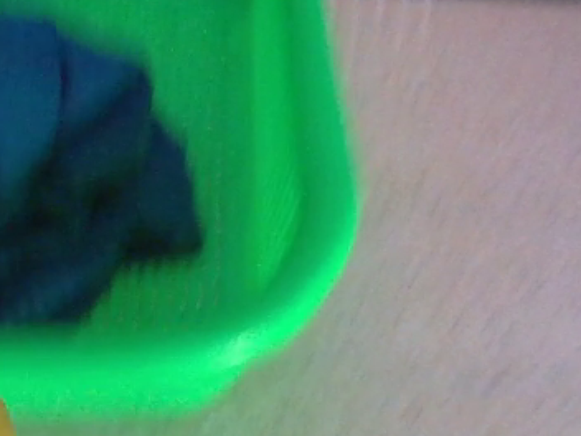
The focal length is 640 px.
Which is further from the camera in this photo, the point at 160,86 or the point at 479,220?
the point at 160,86

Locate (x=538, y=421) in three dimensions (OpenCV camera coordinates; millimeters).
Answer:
(98, 80, 250)

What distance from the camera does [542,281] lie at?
29.4 centimetres

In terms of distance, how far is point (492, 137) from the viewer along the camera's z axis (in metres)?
0.362

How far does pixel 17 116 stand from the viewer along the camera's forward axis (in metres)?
0.202

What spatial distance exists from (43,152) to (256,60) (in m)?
0.188

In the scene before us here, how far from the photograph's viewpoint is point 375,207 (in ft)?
1.061

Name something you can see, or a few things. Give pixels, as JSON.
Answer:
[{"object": "basket", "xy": [289, 217]}]

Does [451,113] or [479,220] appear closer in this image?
[479,220]

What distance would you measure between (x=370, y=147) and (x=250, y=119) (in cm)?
6.8

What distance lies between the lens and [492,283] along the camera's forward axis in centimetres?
29.3

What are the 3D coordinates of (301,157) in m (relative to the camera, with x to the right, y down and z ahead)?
(0.004, -0.020, 0.211)

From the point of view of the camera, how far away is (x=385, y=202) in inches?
12.84

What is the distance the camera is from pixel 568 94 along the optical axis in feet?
1.277

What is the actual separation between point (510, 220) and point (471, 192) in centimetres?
2.6

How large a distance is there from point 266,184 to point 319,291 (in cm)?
13.1

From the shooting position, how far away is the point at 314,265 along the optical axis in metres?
0.176

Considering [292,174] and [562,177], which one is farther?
[562,177]
